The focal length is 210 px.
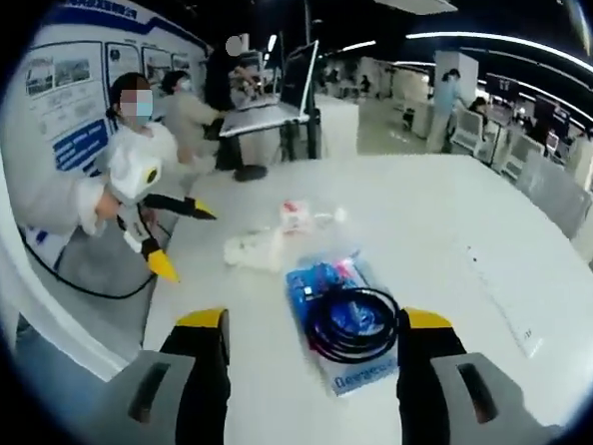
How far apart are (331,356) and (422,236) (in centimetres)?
30.2

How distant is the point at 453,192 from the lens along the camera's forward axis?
1.617 ft

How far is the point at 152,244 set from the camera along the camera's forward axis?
0.227 metres

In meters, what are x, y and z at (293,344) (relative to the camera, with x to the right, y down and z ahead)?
(-0.006, 0.155, 0.236)

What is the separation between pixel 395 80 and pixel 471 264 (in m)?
5.162

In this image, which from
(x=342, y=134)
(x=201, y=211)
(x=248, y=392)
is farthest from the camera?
(x=342, y=134)

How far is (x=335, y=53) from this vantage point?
3.776 meters

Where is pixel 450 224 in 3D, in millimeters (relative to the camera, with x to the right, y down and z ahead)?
(348, 8, 386)

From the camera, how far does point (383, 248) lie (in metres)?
0.353

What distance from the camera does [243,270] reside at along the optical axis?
0.336 meters

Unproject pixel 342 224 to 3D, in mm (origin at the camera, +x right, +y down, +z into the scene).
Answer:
(92, 5, 413)

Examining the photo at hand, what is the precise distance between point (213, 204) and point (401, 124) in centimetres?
469.2

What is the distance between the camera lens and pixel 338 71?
4.081 meters

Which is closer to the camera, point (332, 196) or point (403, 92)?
point (332, 196)

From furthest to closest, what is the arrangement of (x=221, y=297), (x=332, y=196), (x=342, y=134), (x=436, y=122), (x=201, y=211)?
(x=436, y=122) → (x=342, y=134) → (x=332, y=196) → (x=201, y=211) → (x=221, y=297)

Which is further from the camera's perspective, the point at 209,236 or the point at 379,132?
the point at 379,132

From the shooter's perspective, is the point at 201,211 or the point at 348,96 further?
the point at 348,96

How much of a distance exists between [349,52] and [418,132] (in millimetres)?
2566

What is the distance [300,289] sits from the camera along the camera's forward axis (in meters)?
0.275

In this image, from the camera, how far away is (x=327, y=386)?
0.188 m

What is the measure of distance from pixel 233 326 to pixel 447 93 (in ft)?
12.429

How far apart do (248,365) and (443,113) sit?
12.456 ft

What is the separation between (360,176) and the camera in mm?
577
